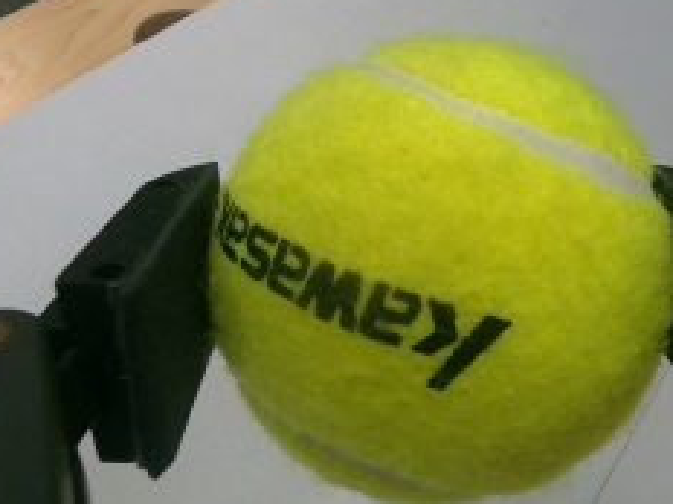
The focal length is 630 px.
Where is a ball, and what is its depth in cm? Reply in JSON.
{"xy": [445, 265], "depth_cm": 7.8}
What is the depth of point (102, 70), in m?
0.321
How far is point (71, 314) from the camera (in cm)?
7.6
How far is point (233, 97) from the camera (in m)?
0.314
